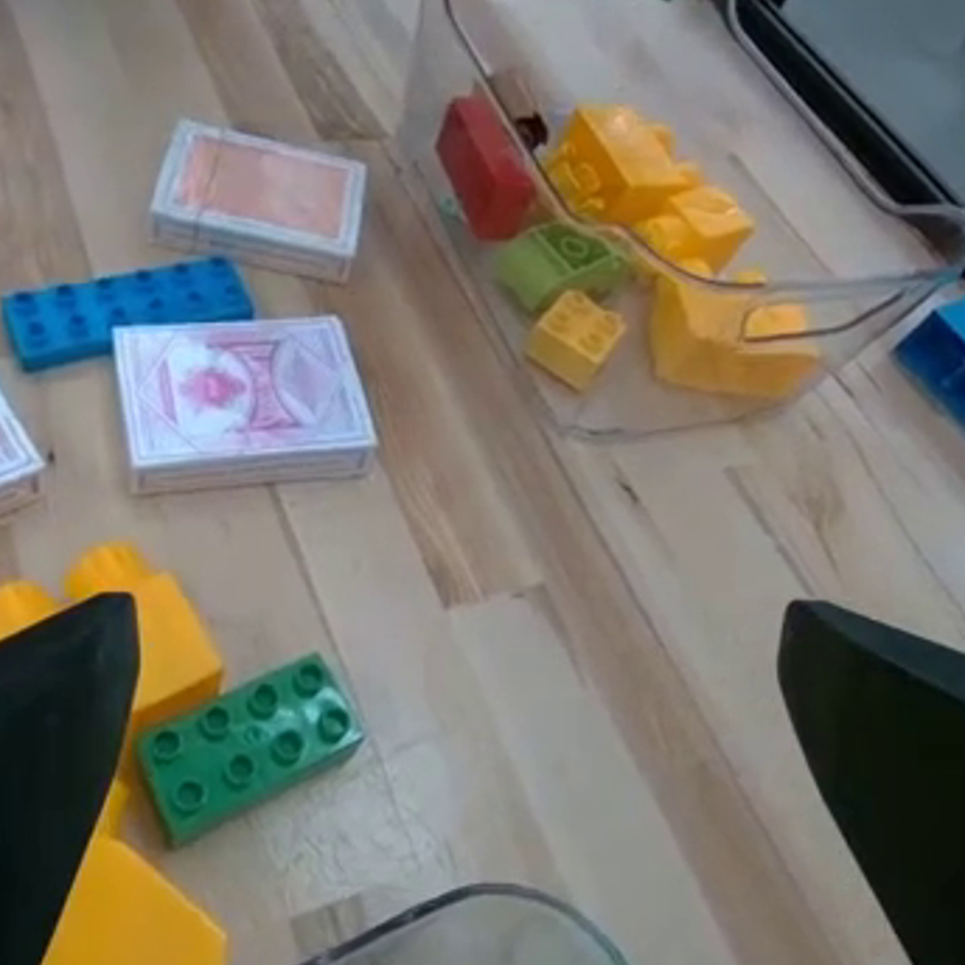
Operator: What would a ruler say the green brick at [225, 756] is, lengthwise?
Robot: That's around 64 millimeters.
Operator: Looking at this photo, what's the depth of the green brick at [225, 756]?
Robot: Around 272 millimeters.
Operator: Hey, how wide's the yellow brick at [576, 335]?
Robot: 33 millimeters
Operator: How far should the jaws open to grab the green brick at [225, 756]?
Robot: Somewhere near 32 millimeters.
